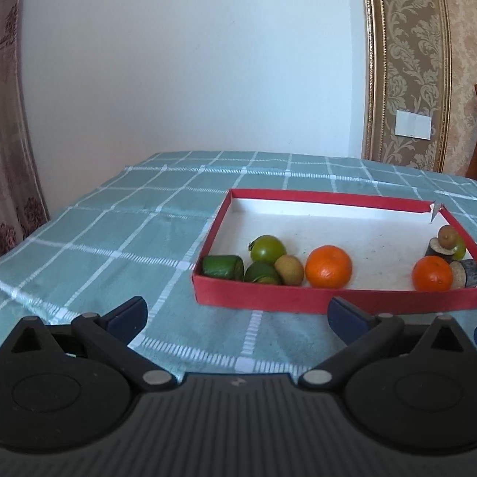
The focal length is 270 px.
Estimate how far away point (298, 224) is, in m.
0.351
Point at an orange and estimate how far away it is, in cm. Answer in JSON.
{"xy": [328, 266], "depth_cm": 22.6}
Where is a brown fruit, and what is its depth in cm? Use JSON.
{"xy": [447, 235], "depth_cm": 22.9}
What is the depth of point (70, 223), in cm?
38.4
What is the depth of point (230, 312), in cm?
23.1
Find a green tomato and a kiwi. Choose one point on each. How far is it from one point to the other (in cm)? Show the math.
Green tomato: pixel (267, 248), depth ≈ 25.8 cm
Kiwi: pixel (289, 270), depth ≈ 23.5 cm
Gap in the image plane ≈ 2.5 cm
Depth gap = 25.8 - 23.5 = 2.3 cm
Straight-line distance = √(gap in the image plane² + depth gap²) = √(2.5² + 2.3²) = 3.4 cm
